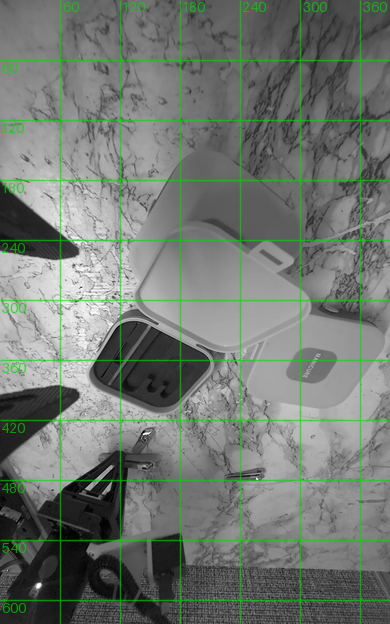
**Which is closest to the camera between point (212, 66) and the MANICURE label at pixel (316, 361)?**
point (212, 66)

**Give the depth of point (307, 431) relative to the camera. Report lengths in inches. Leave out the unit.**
11.5

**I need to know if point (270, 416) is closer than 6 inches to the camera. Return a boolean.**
False

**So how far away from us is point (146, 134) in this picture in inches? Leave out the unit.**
6.2

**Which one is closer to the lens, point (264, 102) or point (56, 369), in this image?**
point (264, 102)

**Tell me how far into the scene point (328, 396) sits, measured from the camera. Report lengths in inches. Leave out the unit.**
9.0

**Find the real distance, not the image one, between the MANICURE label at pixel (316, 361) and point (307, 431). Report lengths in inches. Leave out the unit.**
5.5

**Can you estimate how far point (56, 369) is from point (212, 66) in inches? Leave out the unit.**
11.7

